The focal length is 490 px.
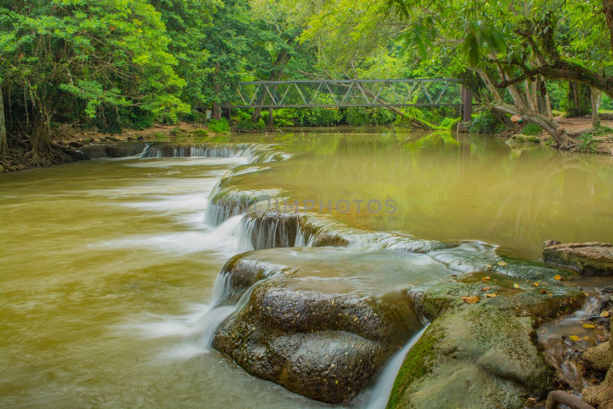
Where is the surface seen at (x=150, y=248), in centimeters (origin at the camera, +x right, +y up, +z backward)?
(-239, -67, -747)

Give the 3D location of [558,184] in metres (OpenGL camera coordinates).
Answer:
(5.32, 0.42, -10.31)

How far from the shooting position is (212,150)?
19.5m

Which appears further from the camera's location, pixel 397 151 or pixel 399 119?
pixel 399 119

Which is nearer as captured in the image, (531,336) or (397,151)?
(531,336)

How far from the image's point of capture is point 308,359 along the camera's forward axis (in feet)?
12.0

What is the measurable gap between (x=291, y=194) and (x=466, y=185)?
3.98 meters

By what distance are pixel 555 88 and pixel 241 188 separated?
31.9 m

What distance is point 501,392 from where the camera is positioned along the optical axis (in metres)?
2.79

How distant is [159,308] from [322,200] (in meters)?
3.48

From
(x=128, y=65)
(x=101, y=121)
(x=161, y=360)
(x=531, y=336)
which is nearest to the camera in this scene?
(x=531, y=336)

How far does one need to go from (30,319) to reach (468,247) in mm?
4781

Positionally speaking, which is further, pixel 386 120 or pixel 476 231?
pixel 386 120

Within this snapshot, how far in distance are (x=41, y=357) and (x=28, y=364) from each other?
132 millimetres

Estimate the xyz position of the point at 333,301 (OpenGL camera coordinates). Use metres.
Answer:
(0.21, -0.76, -3.83)

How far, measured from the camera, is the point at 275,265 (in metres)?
4.83

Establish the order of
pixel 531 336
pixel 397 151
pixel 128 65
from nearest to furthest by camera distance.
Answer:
pixel 531 336, pixel 128 65, pixel 397 151

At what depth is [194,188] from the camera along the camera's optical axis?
1229 cm

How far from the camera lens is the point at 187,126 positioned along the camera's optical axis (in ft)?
93.6

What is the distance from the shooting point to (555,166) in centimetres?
1297

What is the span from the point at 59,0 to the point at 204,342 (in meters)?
11.5

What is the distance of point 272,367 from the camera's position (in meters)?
3.82

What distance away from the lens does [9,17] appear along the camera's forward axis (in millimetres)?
12453
